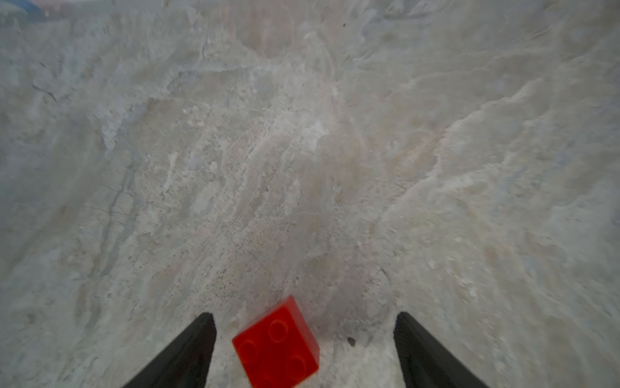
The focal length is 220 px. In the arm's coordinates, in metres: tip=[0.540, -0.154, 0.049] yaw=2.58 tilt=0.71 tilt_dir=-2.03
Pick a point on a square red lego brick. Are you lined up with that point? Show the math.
Square red lego brick: at (277, 346)
Where the gripper would land if lowered straight down: (309, 306)
Offset right in the image ≈ -0.014 m
Offset up in the image ≈ -0.012 m
Image right, in the arm's axes = (cos(yaw), sin(yaw)) = (cos(2.58), sin(2.58)) = (-0.846, 0.533)
Image up, in the arm's axes = (-sin(yaw), cos(yaw)) = (-0.533, -0.846)
Move = offset right × image right + offset up × image up = -0.014 × (-0.846, 0.533) + (-0.012) × (-0.533, -0.846) = (0.018, 0.003) m
Goal = tip + move = (0.540, -0.154) + (0.018, 0.003) = (0.558, -0.151) m
Length of the move = √(0.018² + 0.003²) = 0.018 m
Lined up (within 0.02 m)? 0.018 < 0.02, so yes
